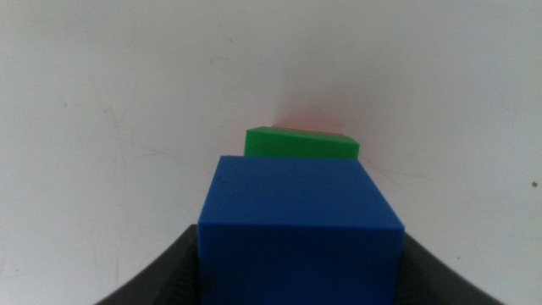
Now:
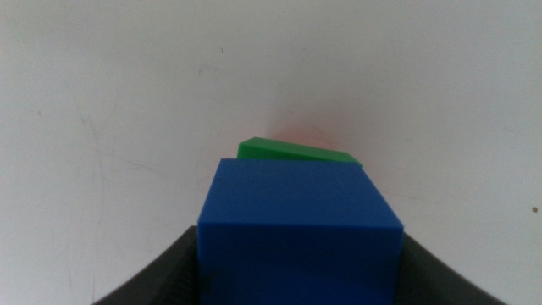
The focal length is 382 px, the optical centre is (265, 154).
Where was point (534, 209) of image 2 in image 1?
[534, 184]
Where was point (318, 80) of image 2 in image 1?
[321, 66]
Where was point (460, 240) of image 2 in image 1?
[462, 215]
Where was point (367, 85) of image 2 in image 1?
[368, 69]
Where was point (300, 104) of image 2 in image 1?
[305, 90]
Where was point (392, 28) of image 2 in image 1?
[391, 14]
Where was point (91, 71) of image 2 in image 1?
[110, 65]
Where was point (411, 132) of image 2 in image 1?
[411, 113]
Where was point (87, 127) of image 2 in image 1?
[108, 117]
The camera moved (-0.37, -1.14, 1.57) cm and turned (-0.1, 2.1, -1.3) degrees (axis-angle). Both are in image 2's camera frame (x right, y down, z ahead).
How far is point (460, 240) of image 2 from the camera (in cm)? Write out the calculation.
In image 1: (462, 215)
Lens distortion: small
Without the rotation = (462, 215) rotated by (0.1, -2.1, 1.3) degrees = (443, 217)
Shift in y = 217 − 240 = -23 px
Pixels from centre = 217 − 154 = 63 px
Depth = (focal length × move down − pixels from centre × move ahead) ÷ shift = (382 × (-1.14) − 63 × 1.57) ÷ (-23) = (-435.48 − 98.91) ÷ (-23) = -534.39 ÷ (-23) = 23.2 cm
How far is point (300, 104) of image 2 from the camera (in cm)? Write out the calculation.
In image 1: (305, 90)
Lens distortion: small
Without the rotation = (305, 90) rotated by (0.1, -2.1, 1.3) degrees = (292, 90)
Shift in y = 90 − 104 = -14 px
Pixels from centre = 90 − 154 = -64 px
Depth = (focal length × move down − pixels from centre × move ahead) ÷ shift = (382 × (-1.14) − (-64) × 1.57) ÷ (-14) = (-435.48 − (-100.48)) ÷ (-14) = -335 ÷ (-14) = 23.9 cm
